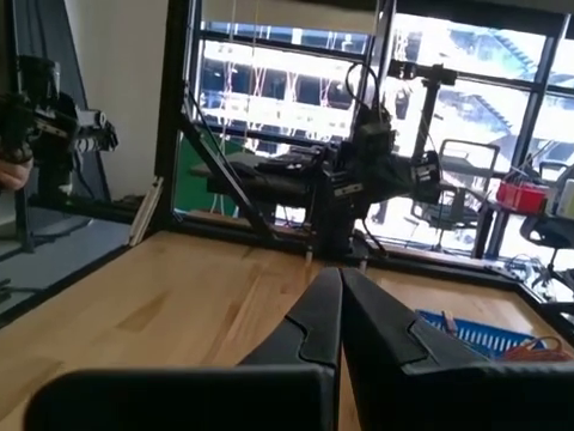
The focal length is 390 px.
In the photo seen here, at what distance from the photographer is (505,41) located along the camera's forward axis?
3.306 meters

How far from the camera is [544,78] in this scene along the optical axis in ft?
10.828

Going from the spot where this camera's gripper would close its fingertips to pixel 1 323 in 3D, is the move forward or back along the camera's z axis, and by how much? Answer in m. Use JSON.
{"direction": "forward", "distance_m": 0.316}

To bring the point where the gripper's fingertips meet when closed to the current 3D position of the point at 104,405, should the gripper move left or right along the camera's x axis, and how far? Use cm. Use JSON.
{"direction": "left", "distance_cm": 3.3}

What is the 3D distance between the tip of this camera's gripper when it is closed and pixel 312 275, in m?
0.582

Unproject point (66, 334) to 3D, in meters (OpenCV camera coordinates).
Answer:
(-0.237, 0.128, 0.430)

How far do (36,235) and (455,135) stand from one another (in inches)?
135.73

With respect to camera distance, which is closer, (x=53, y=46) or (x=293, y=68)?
(x=53, y=46)

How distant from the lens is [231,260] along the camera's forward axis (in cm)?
69.9

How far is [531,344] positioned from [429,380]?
0.489 meters

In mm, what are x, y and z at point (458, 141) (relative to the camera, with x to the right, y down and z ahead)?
(1539, -660, 3389)

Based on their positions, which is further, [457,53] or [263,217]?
[457,53]

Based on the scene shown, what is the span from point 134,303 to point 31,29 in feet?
9.413

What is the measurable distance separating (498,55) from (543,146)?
3.021 feet

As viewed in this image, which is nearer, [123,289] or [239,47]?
[123,289]

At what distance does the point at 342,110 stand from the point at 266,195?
103.40 inches

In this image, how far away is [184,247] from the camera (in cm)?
73.4

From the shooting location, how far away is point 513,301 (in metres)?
0.697

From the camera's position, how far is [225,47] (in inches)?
143.05

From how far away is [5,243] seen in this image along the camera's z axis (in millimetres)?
2693

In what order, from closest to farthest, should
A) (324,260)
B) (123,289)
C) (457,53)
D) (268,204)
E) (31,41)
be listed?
1. (123,289)
2. (324,260)
3. (268,204)
4. (31,41)
5. (457,53)

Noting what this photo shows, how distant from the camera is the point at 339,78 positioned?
3.509 meters

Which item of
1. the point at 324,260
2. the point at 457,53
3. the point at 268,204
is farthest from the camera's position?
the point at 457,53

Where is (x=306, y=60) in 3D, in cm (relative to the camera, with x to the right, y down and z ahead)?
(18.5, -141.6, 353.3)

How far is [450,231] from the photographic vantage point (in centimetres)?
304.0

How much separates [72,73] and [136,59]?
50.2cm

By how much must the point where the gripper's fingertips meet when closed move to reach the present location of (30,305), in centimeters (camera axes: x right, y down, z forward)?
(-31.7, 8.8, 36.1)
